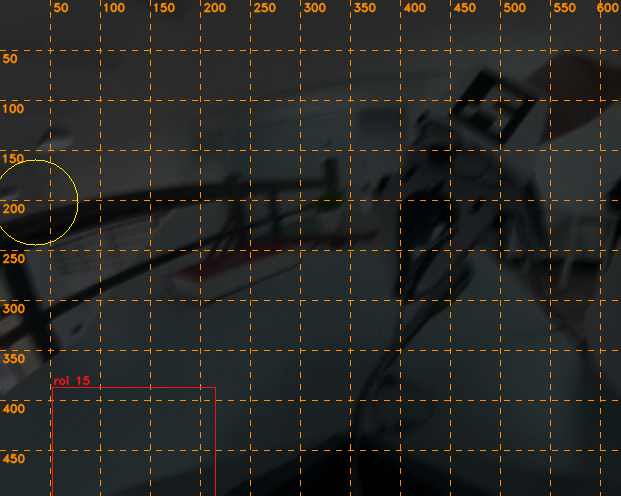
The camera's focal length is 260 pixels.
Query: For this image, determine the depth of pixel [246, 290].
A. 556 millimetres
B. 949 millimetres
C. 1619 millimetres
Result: A
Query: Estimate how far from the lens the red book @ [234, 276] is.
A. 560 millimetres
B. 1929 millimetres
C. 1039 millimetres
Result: A
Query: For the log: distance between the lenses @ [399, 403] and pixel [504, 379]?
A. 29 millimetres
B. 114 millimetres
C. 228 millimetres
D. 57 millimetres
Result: B
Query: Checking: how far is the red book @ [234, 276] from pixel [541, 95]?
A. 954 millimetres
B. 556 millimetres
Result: B
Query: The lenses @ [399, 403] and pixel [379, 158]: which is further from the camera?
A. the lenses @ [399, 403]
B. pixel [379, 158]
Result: B
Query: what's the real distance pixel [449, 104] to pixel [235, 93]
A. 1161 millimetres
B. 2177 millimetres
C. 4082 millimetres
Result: C
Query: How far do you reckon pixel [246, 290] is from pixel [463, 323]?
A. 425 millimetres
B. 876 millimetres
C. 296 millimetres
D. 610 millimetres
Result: A
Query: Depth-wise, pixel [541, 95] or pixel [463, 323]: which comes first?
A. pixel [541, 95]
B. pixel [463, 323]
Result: A
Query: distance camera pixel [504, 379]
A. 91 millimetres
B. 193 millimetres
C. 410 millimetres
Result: B
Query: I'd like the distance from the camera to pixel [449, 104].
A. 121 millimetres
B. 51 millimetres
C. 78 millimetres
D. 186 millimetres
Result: D
